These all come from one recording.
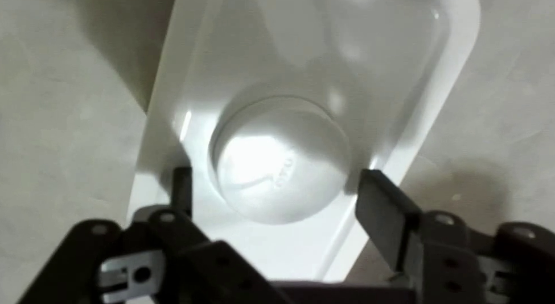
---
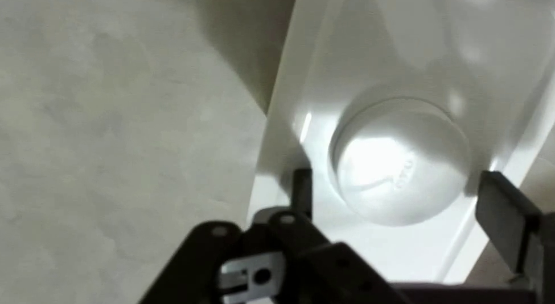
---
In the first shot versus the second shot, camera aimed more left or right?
Right.
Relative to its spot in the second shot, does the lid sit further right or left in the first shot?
Left.
